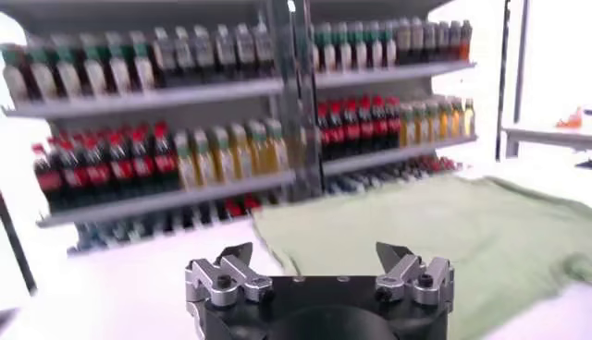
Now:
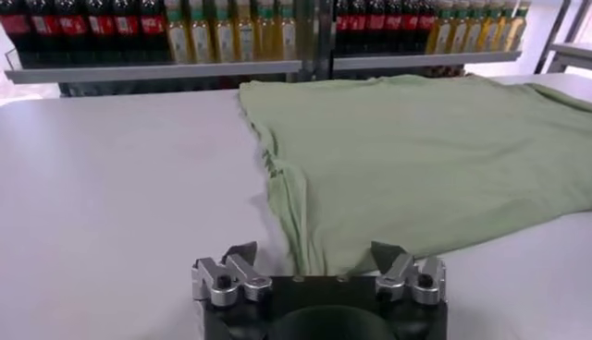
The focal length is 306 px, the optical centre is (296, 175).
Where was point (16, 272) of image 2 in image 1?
out of view
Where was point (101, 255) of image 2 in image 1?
out of view
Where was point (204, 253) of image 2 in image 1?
out of view
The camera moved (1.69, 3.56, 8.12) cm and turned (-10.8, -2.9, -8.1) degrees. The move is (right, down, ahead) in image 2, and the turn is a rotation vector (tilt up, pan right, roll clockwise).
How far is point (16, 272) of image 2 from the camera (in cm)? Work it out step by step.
Same point in image 1: out of view, so can't triangulate
Depth ≈ 21.8 cm
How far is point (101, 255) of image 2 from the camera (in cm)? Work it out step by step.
Same point in image 1: out of view, so can't triangulate
Depth ≈ 23.3 cm
